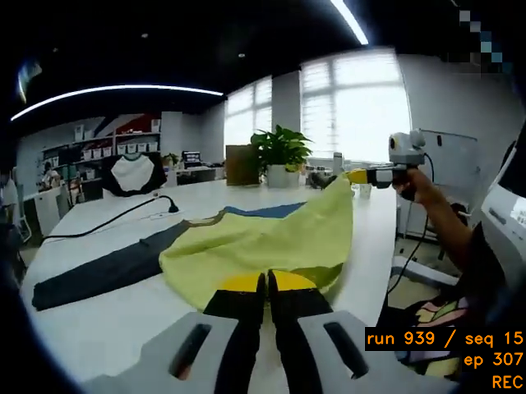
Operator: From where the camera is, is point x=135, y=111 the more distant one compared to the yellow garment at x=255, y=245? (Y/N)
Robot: Y
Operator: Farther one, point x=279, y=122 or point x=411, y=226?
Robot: point x=279, y=122
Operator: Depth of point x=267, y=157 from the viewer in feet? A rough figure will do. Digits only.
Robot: 3
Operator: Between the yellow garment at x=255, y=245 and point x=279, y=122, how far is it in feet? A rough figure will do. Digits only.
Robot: 10
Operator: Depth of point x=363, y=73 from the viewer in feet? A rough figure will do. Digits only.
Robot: 6
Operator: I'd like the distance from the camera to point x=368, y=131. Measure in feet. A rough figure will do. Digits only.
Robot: 6
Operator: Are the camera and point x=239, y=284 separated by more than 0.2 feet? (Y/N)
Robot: Y
